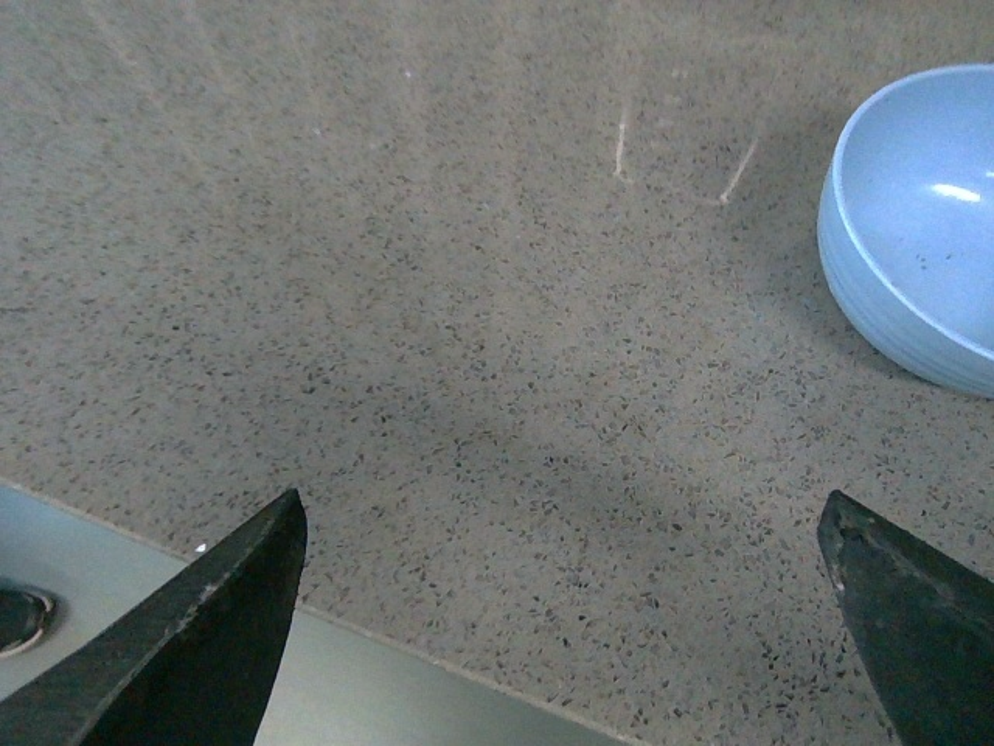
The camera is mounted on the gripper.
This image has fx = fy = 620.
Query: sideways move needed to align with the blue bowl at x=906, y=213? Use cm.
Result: Roughly 17.1 centimeters right.
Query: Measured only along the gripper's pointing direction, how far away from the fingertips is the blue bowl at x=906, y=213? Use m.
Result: 0.193 meters forward.
